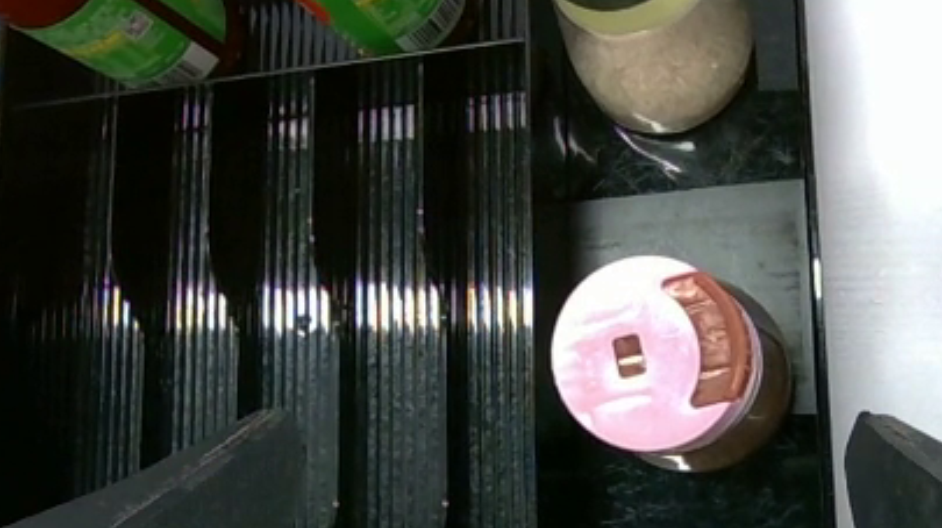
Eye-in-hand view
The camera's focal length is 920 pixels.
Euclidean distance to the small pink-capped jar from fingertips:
0.068 meters
